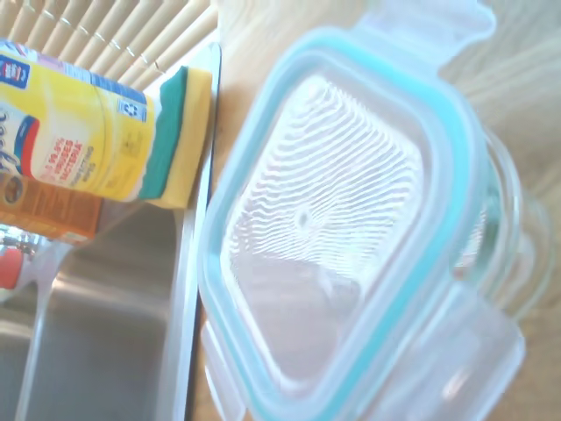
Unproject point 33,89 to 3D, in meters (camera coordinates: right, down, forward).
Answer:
(-0.198, -0.096, 0.413)

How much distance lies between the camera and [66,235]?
1.844ft

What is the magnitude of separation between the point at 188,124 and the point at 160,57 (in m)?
0.322

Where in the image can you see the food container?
(519, 251)

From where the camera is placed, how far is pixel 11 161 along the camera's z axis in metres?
0.426

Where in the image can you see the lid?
(333, 219)

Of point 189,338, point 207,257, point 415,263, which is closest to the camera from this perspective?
point 415,263

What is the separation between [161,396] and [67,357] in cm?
35.3

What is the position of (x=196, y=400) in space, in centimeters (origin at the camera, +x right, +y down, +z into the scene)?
(-5.7, 11.7, 33.2)

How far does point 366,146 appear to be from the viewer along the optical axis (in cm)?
17.6

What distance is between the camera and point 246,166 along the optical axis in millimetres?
236

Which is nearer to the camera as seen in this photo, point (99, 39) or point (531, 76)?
point (531, 76)

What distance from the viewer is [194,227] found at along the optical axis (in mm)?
385

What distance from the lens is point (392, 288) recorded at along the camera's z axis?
0.151m

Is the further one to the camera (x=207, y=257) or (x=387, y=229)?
(x=207, y=257)

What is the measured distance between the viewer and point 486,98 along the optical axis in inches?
8.37

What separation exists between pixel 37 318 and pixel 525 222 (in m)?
0.650

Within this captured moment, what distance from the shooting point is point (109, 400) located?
669 millimetres

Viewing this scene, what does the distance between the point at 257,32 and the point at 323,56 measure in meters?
0.203
